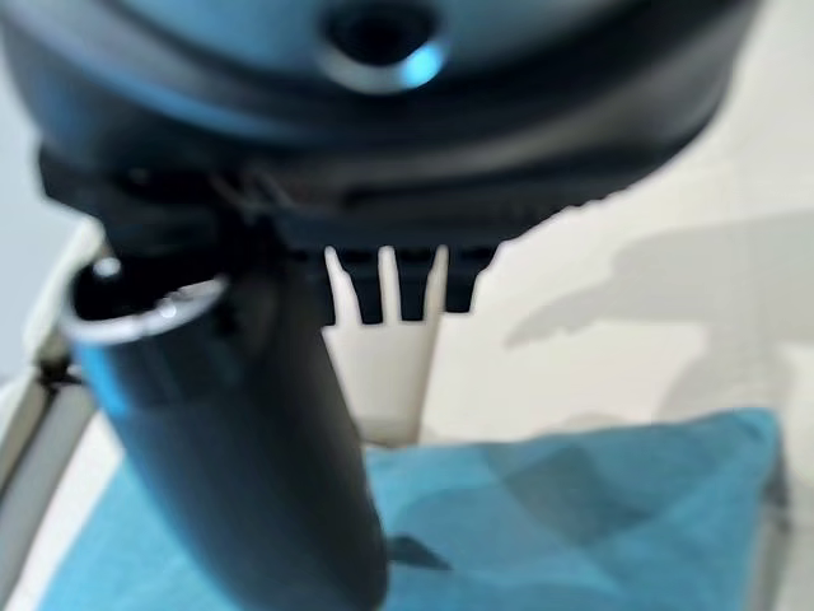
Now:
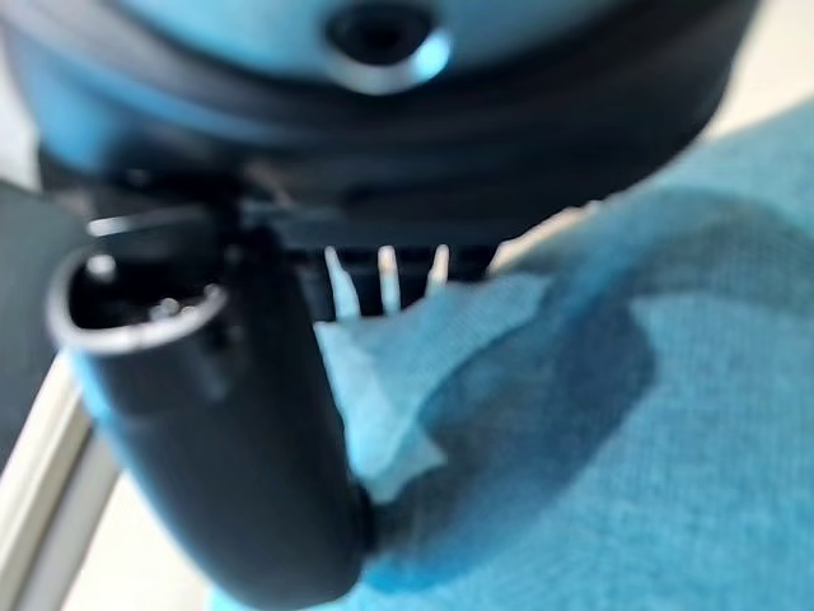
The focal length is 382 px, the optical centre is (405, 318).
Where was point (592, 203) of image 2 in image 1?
on the gripper
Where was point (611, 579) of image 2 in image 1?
out of view
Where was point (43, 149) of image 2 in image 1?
on the gripper
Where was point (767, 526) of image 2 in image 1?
out of view
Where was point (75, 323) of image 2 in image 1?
on the gripper
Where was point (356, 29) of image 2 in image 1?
on the gripper
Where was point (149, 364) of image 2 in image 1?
on the gripper
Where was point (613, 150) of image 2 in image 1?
on the gripper
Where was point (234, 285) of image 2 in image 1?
on the gripper
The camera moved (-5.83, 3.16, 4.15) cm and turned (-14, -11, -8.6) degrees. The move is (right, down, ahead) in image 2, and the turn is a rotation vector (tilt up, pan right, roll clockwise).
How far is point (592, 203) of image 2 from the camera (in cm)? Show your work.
Match in image 1: it moves with the camera, so can't triangulate
Depth: about 6.1 cm
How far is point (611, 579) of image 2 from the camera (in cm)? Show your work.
Match in image 1: out of view, so can't triangulate
Depth: about 7.5 cm
